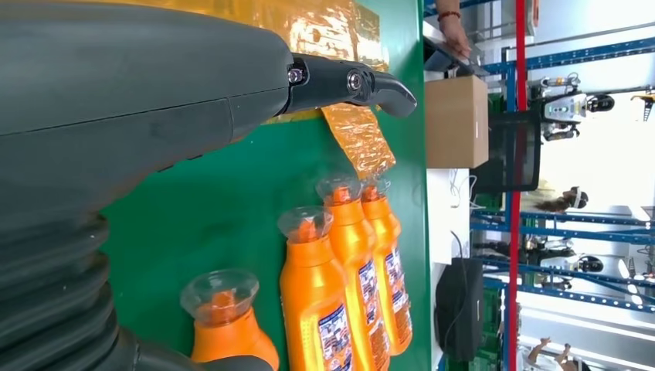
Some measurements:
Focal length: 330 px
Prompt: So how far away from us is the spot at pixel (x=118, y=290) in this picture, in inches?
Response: 10.2 inches

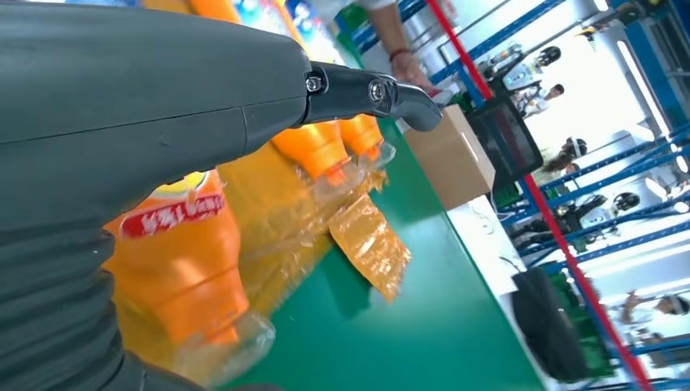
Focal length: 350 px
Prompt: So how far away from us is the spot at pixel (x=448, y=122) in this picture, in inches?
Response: 33.0 inches

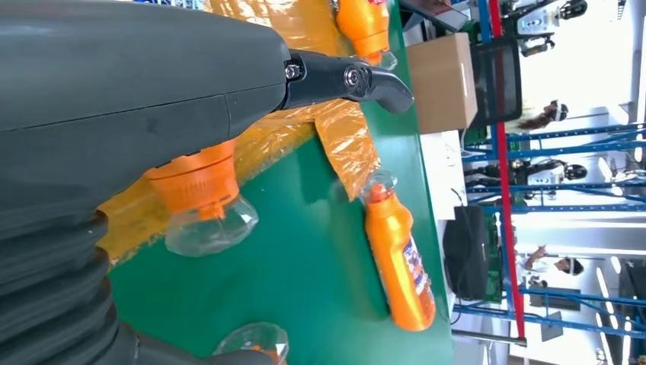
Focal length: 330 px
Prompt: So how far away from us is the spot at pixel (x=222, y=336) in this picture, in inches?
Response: 11.9 inches

